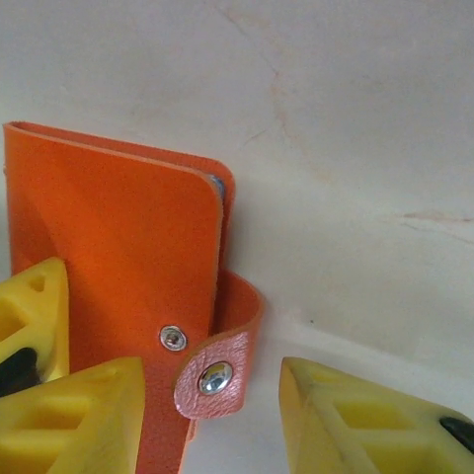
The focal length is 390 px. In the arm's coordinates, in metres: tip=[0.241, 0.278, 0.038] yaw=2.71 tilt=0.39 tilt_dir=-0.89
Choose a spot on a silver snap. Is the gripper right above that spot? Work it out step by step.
Silver snap: pixel (215, 378)
Where the gripper would land: (215, 369)
Offset right in the picture ≈ -0.001 m
Offset up in the picture ≈ -0.005 m
Picture right, in the arm's axes = (cos(yaw), sin(yaw)) = (cos(2.71), sin(2.71)) = (-0.908, 0.418)
Picture up, in the arm's axes = (-sin(yaw), cos(yaw)) = (-0.418, -0.908)
Move = offset right · picture right + offset up · picture up = -0.001 · (-0.908, 0.418) + (-0.005) · (-0.418, -0.908) = (0.003, 0.004) m
New position = tip + move = (0.241, 0.278) + (0.003, 0.004) = (0.244, 0.282) m
Distance to move = √(0.003² + 0.004²) = 0.005 m
Lined up (within 0.02 m)? 0.005 < 0.02, so yes
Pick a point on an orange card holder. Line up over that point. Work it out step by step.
Orange card holder: pixel (120, 247)
Where the gripper would land: (215, 369)
Offset right in the picture ≈ -0.030 m
Offset up in the picture ≈ 0.026 m
Picture right, in the arm's axes = (cos(yaw), sin(yaw)) = (cos(2.71), sin(2.71)) = (-0.908, 0.418)
Picture up, in the arm's axes = (-sin(yaw), cos(yaw)) = (-0.418, -0.908)
Move = offset right · picture right + offset up · picture up = -0.030 · (-0.908, 0.418) + 0.026 · (-0.418, -0.908) = (0.016, -0.036) m
New position = tip + move = (0.241, 0.278) + (0.016, -0.036) = (0.257, 0.242) m
Distance to move = √(0.016² + (-0.036)²) = 0.039 m
Lined up already (within 0.02 m)? 0.039 ≥ 0.02, so no
